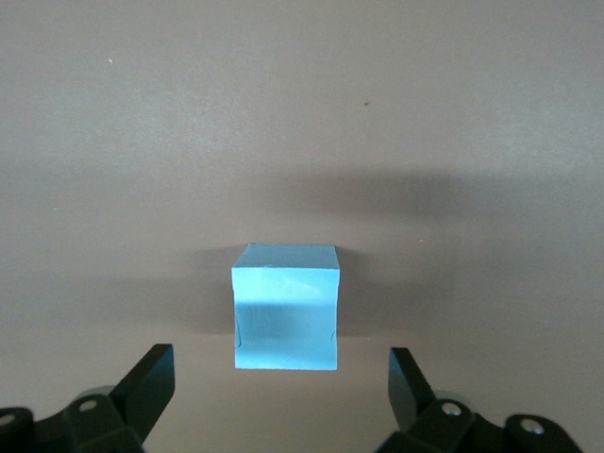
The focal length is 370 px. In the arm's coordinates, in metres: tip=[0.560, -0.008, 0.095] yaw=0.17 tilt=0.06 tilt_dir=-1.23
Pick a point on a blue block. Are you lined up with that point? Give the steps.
Blue block: at (284, 283)
Where the gripper would land: (285, 329)
Offset right in the picture: about 0.000 m
Offset up in the picture: about 0.027 m
Picture right, in the arm's axes = (cos(yaw), sin(yaw)) = (cos(0.17), sin(0.17)) = (0.986, 0.169)
Picture up, in the arm's axes = (-sin(yaw), cos(yaw)) = (-0.169, 0.986)
Move = offset right * picture right + offset up * picture up = 0.000 * (0.986, 0.169) + 0.027 * (-0.169, 0.986) = (-0.005, 0.027) m
New position = tip + move = (0.560, -0.008) + (-0.005, 0.027) = (0.555, 0.019) m
Distance to move = sqrt((-0.005)^2 + 0.027^2) = 0.027 m
Lined up (within 0.02 m)? 0.027 >= 0.02, so no
